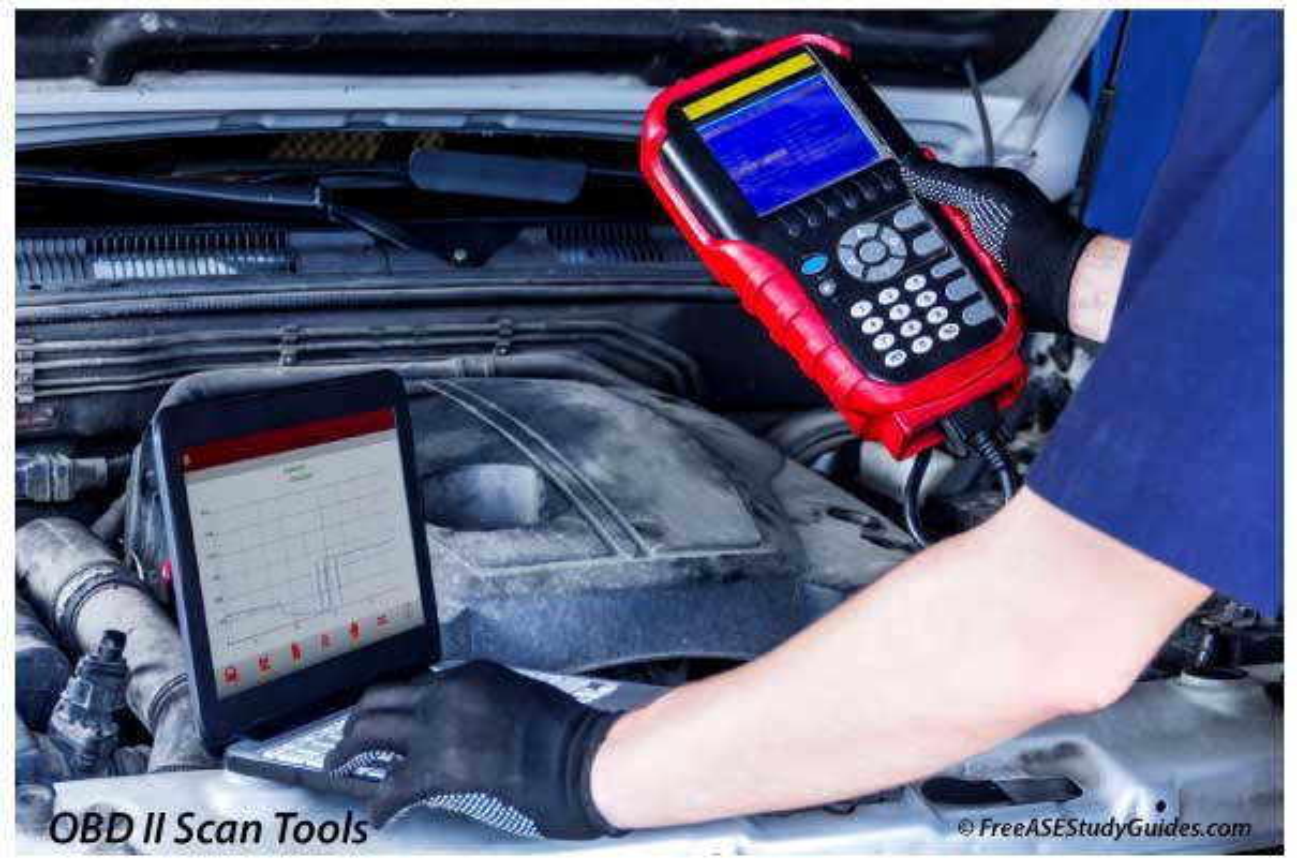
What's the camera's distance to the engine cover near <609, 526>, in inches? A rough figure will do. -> 70
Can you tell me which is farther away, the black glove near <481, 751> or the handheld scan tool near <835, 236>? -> handheld scan tool
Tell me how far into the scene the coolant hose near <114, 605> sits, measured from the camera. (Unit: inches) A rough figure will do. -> 70
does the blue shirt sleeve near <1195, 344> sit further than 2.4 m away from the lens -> nope
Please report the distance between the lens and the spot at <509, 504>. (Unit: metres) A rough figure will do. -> 1.84
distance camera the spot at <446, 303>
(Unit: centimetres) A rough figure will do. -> 201
